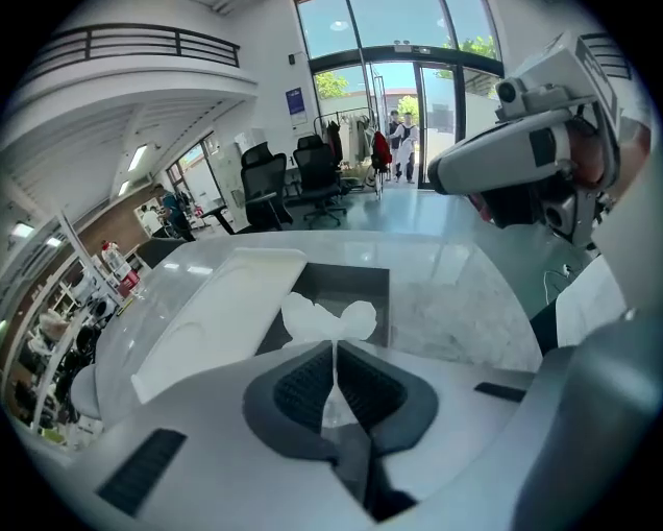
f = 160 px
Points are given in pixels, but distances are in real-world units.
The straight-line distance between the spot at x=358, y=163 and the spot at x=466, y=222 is 2.09 meters.
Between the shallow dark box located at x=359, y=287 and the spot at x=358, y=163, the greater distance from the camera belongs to the spot at x=358, y=163.
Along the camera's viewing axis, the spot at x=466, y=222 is 1.69 meters out.
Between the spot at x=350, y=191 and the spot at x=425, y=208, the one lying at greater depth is the spot at x=350, y=191.
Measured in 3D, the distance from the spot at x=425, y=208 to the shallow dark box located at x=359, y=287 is 2.53 meters.
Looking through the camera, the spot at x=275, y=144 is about 2.52 meters away.
